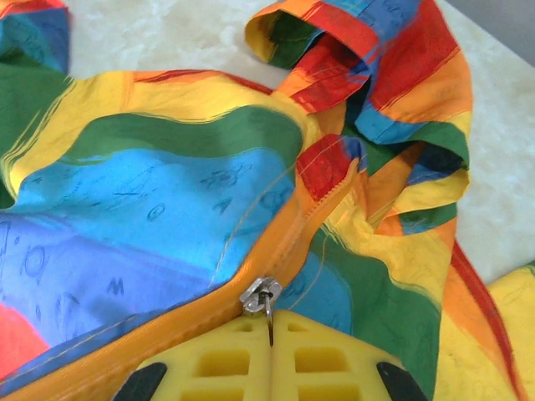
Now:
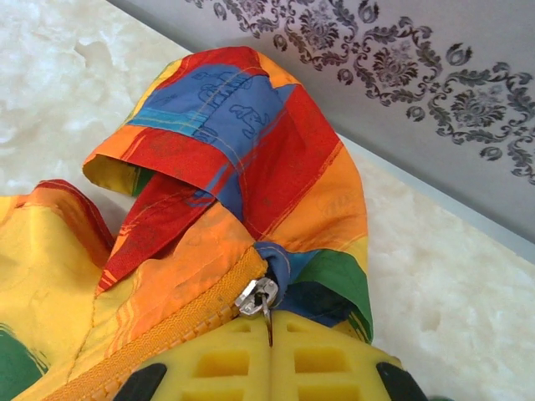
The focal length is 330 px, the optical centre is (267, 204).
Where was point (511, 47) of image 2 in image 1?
out of view
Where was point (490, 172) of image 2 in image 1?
out of view
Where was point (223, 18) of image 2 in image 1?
out of view
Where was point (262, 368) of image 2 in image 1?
on the gripper
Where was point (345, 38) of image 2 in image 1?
out of view
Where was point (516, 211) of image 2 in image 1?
out of view
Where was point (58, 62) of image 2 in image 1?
out of view
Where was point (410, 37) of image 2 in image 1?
out of view
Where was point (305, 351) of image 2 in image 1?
on the gripper
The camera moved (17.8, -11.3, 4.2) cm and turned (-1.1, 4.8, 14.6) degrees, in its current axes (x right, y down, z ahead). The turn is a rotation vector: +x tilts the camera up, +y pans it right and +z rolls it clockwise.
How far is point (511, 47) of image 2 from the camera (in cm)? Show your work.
Match in image 1: out of view, so can't triangulate
Estimated depth: about 17.4 cm
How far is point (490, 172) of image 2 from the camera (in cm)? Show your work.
Match in image 1: out of view, so can't triangulate
Estimated depth: about 24.6 cm
